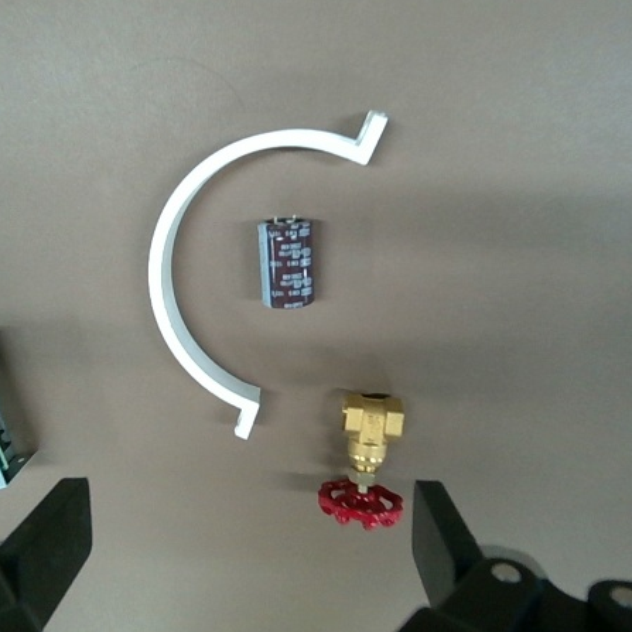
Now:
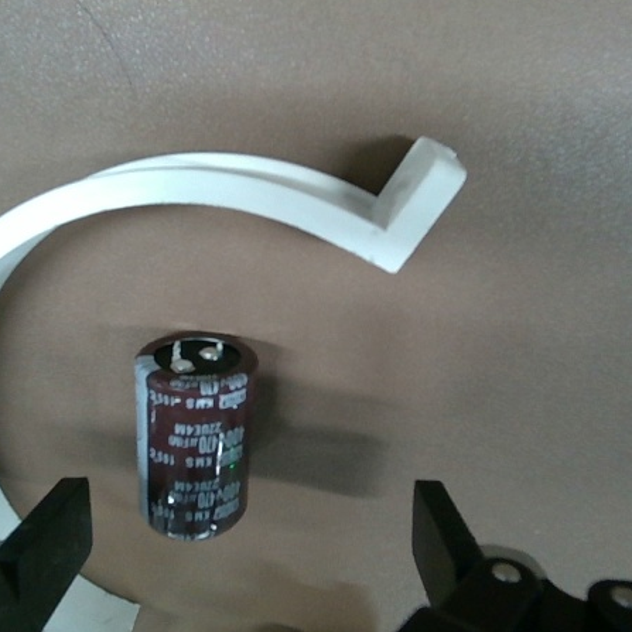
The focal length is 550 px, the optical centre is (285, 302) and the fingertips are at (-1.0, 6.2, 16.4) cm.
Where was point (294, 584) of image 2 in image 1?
[343, 359]
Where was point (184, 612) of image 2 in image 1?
[285, 389]
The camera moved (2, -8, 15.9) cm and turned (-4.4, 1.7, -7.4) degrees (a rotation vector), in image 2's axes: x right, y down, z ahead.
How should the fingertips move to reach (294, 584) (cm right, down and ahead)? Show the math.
Match in image 1: (343, 359)
Lens distortion: small
Without the rotation = (343, 359) rotated by (4.4, -1.7, 7.4) degrees = (321, 322)
Shift in y = 322 - 584 = -262 px
Pixels from centre = 322 - 302 = 20 px
Depth = (focal length × move down - pixels from centre × move ahead) / shift = (550 × (-8) - 20 × 15.9) / (-262) = (-4400 - 318) / (-262) = -4718 / (-262) = 18.0 cm
Right of the camera = (x - centre x) × depth / focal length = (294 - 285) × 18.0 / 550 = 0.3 cm
Down from the camera = (y - centre y) × depth / focal length = (584 - 302) × 18.0 / 550 = 9.2 cm
From the fingertips = (right, down, depth) - fingertips = (0.3, 9.2, 18.0) - (-1.0, 6.2, 16.4) = (1.3, 3.0, 1.6) cm
Would the fingertips close on that exact spot? no
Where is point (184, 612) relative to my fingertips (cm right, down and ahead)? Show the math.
Match in image 1: (285, 389)
Lens distortion: small
Without the rotation = (285, 389) rotated by (4.4, -1.7, 7.4) degrees = (260, 345)
Shift in y = 345 - 612 = -267 px
Pixels from centre = 345 - 302 = 43 px
Depth = (focal length × move down - pixels from centre × move ahead) / shift = (550 × (-8) - 43 × 15.9) / (-267) = (-4400 - 683.7) / (-267) = -5083.7 / (-267) = 19.0 cm
Right of the camera = (x - centre x) × depth / focal length = (184 - 285) × 19.0 / 550 = -3.5 cm
Down from the camera = (y - centre y) × depth / focal length = (612 - 302) × 19.0 / 550 = 10.7 cm
From the fingertips = (right, down, depth) - fingertips = (-3.5, 10.7, 19.0) - (-1.0, 6.2, 16.4) = (-2.5, 4.5, 2.6) cm
Would the fingertips close on that exact spot? no
